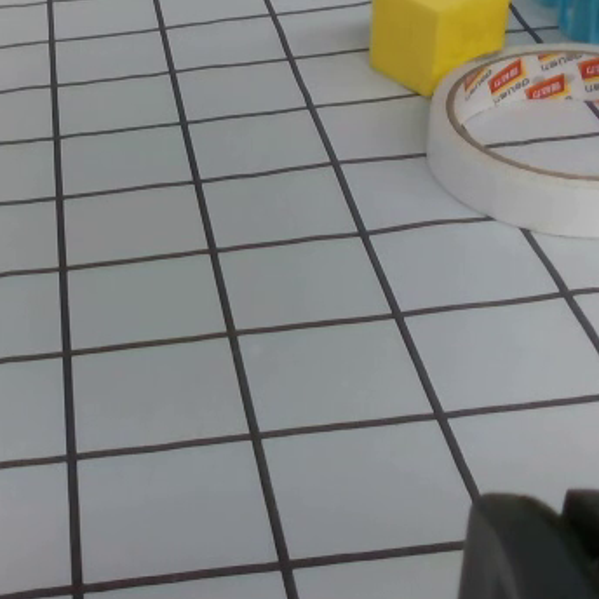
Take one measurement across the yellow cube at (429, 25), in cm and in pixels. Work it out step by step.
True size ~ 5.0 cm
Opposite edges: (372, 22), (506, 31)
Apparent size = sqrt((506 - 372)**2 + (31 - 22)**2) = 134 px
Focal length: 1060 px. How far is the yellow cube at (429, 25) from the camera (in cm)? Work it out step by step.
Depth = focal length * true size / apparent size = 1060 * 5.0 / 134 = 39.6 cm
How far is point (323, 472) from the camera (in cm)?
27.4
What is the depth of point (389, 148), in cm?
38.8
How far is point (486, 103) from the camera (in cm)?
39.8
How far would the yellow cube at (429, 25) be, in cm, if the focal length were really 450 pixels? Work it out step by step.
Depth = focal length * true size / apparent size = 450 * 5.0 / 134 = 16.8 cm
